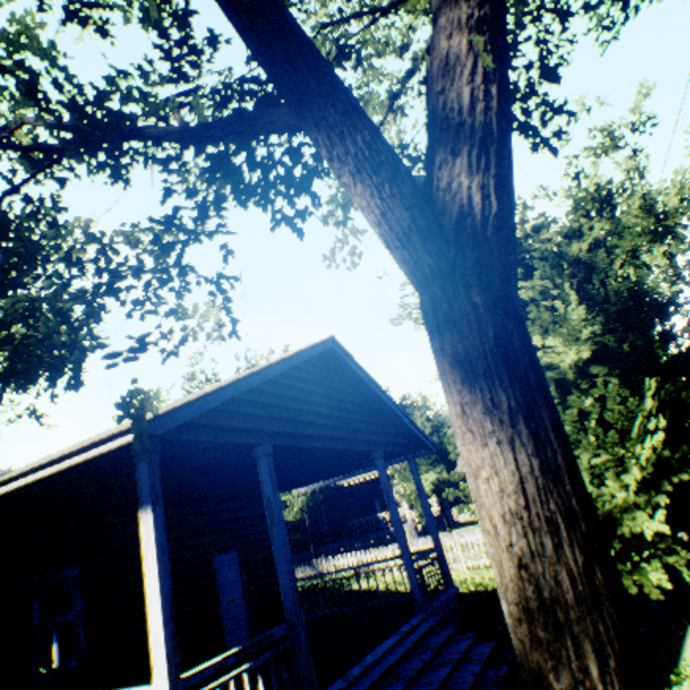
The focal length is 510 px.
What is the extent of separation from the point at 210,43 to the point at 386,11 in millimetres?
1434

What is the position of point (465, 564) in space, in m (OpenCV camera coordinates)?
(4.36, 8.00, 20.00)

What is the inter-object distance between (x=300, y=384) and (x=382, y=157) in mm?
9095

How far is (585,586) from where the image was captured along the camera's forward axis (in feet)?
2.95

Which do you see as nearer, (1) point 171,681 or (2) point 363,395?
(1) point 171,681

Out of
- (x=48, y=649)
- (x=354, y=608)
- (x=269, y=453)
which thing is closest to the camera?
(x=269, y=453)

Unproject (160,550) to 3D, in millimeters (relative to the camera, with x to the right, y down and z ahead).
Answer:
(-2020, 2201, 5602)

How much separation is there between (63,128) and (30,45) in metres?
0.26

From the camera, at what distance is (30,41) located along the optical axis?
114 centimetres

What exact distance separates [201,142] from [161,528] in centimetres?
525

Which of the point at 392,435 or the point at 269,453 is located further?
the point at 392,435

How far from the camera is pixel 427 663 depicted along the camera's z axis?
973 centimetres

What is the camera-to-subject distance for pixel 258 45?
1194mm

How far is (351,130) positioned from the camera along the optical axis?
113 centimetres

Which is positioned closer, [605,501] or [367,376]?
[605,501]

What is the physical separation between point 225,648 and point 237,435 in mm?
7946

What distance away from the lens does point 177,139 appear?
1.52m

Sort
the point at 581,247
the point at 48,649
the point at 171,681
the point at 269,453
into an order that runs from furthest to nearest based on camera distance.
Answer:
the point at 48,649
the point at 269,453
the point at 581,247
the point at 171,681

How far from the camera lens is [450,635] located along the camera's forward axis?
34.5 feet

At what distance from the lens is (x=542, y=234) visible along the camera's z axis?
20.3 ft

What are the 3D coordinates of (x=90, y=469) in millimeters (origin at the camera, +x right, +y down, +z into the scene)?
(-3402, 1640, 6708)

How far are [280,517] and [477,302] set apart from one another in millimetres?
7440

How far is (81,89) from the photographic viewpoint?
113 centimetres
